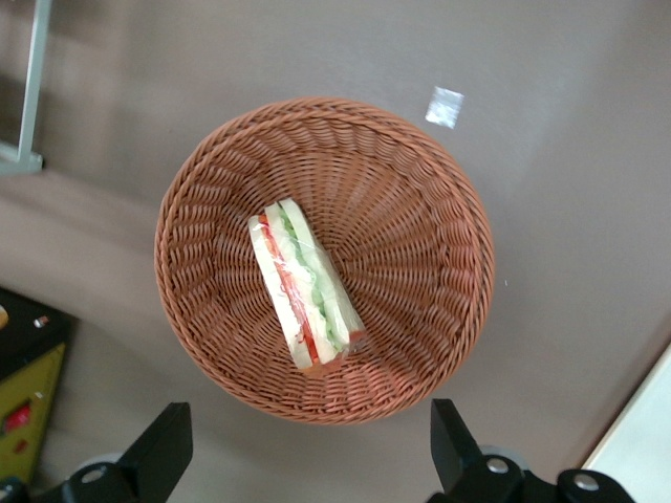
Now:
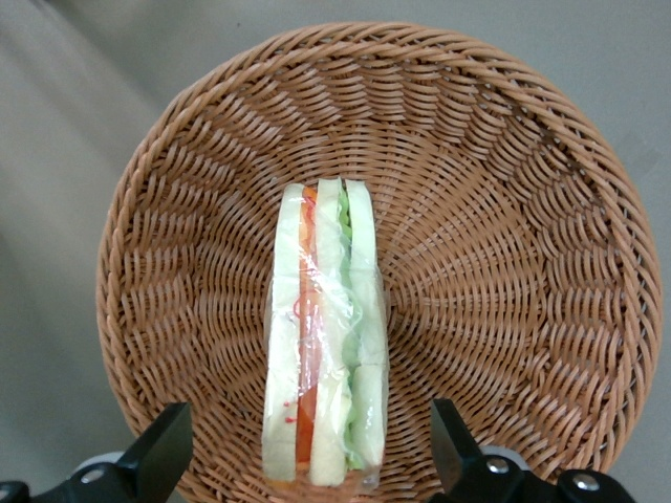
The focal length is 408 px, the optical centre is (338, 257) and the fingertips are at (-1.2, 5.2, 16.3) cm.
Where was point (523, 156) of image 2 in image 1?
[410, 164]
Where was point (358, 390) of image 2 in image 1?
[327, 313]
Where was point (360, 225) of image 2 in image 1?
[298, 226]
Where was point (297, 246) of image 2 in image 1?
[269, 254]
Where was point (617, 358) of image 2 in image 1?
[472, 288]
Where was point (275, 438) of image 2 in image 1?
[297, 352]
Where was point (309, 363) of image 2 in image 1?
[298, 312]
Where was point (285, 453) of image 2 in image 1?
[304, 356]
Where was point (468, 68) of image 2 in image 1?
[367, 125]
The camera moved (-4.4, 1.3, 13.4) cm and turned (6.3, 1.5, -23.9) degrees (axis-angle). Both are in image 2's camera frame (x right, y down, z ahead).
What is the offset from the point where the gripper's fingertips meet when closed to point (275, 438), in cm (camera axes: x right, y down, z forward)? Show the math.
Same point in image 1: (297, 352)
Lens distortion: small
With the camera's turn undone = (297, 352) rotated by (-6.3, -1.5, 23.9) degrees = (239, 372)
Disparity in y = 372 − 438 = -66 px
Pixels from centre = 372 − 257 = 115 px
Depth = (focal length × move down − pixels from centre × move ahead) ÷ disparity = (408 × 1.3 − 115 × 13.4) ÷ (-66) = (530.4 − 1541) ÷ (-66) = -1010.6 ÷ (-66) = 15.3 cm
Right of the camera = (x − centre x) × depth ÷ focal length = (275 − 338) × 15.3 ÷ 408 = -2.4 cm
Down from the camera = (y − centre y) × depth ÷ focal length = (438 − 257) × 15.3 ÷ 408 = 6.8 cm
From the fingertips = (right, down, depth) − fingertips = (-2.4, 6.8, 15.3) − (-1.2, 5.2, 16.3) = (-1.2, 1.6, -1.0) cm
Between the fingers? maybe
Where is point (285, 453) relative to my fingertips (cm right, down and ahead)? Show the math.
Same point in image 1: (304, 356)
Lens distortion: small
With the camera's turn undone = (304, 356) rotated by (-6.3, -1.5, 23.9) degrees = (244, 379)
Disparity in y = 379 − 453 = -74 px
Pixels from centre = 379 − 257 = 122 px
Depth = (focal length × move down − pixels from centre × move ahead) ÷ disparity = (408 × 1.3 − 122 × 13.4) ÷ (-74) = (530.4 − 1634.8) ÷ (-74) = -1104.4 ÷ (-74) = 14.9 cm
Right of the camera = (x − centre x) × depth ÷ focal length = (285 − 338) × 14.9 ÷ 408 = -1.9 cm
Down from the camera = (y − centre y) × depth ÷ focal length = (453 − 257) × 14.9 ÷ 408 = 7.2 cm
From the fingertips = (right, down, depth) − fingertips = (-1.9, 7.2, 14.9) − (-1.2, 5.2, 16.3) = (-0.7, 2.0, -1.4) cm
Between the fingers? maybe
